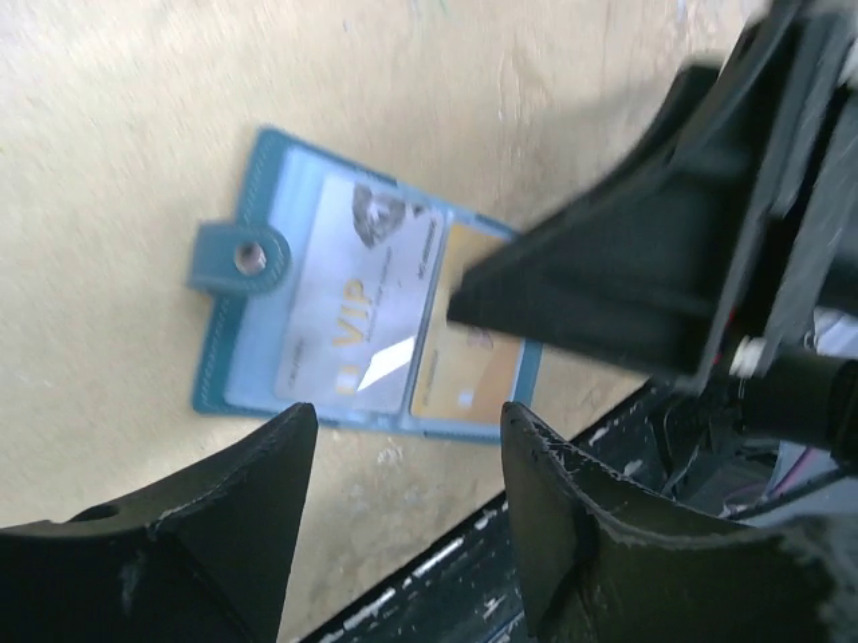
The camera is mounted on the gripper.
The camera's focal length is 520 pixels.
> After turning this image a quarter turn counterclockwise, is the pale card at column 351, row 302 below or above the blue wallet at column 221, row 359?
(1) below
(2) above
(2) above
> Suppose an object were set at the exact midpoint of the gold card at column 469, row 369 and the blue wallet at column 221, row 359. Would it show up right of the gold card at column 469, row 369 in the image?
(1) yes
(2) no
(2) no
